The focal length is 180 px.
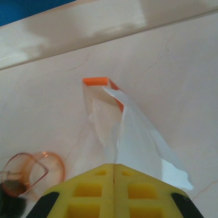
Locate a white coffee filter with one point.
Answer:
[138, 137]

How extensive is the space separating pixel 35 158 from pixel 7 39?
1.096ft

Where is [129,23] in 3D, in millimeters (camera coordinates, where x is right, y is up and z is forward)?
(57, 234, 488)

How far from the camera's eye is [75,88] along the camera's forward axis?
475mm

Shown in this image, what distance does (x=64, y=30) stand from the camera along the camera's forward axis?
48.7 cm

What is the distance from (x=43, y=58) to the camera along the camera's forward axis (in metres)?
0.568

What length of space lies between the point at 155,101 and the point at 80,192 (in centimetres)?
35.3

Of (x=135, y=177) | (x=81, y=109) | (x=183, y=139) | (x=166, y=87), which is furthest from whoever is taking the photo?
(x=81, y=109)

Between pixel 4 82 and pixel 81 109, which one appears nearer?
pixel 81 109

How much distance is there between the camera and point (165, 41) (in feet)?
1.504

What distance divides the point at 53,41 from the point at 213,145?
0.481m

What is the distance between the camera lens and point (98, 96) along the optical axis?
311 mm

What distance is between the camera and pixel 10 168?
16.76 inches

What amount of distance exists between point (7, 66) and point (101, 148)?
1.415ft

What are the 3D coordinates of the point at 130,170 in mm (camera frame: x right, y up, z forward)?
(10, -28, 82)

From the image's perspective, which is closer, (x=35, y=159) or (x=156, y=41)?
(x=35, y=159)

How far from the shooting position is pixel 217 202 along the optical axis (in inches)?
11.74

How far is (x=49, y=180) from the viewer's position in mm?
393
